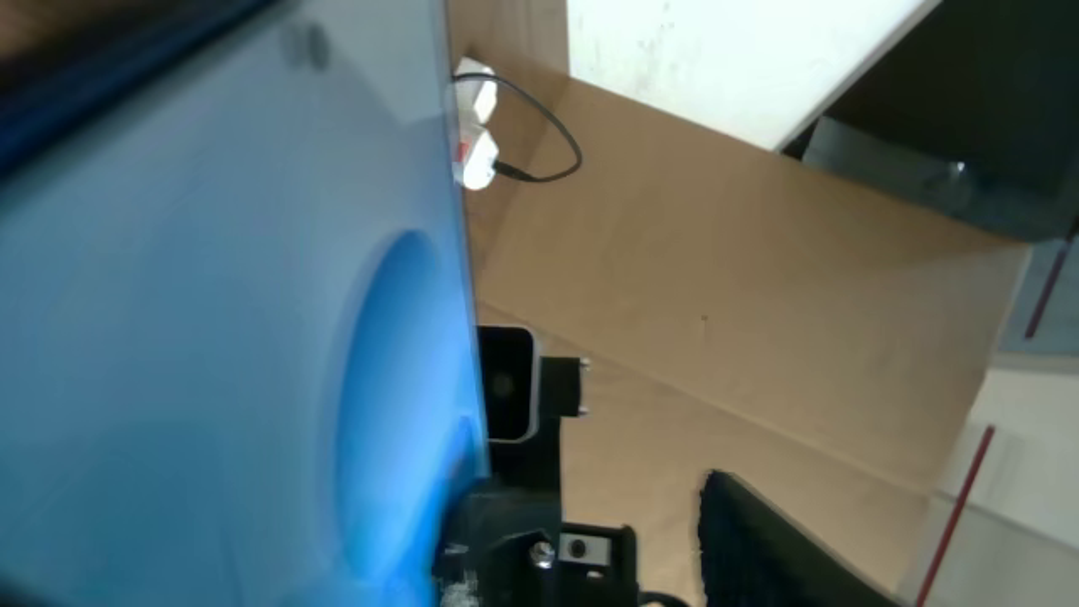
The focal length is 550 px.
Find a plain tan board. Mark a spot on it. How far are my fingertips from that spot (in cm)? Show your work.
Where the fingertips would meet: pixel (537, 498), depth ≈ 9.5 cm
Plain tan board: pixel (788, 294), depth ≈ 84.7 cm
Forward = object depth - fingertip depth = 84.7 - 9.5 = 75.2 cm
Right of the fingertips ≈ 38.0 cm
Down from the fingertips ≈ -4.9 cm
Total distance = √(forward² + right² + down²) = √(75.2² + 38.0² + (-4.9)²) = 84.4 cm
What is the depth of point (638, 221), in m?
0.886
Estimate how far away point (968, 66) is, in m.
0.667
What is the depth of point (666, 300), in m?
0.873
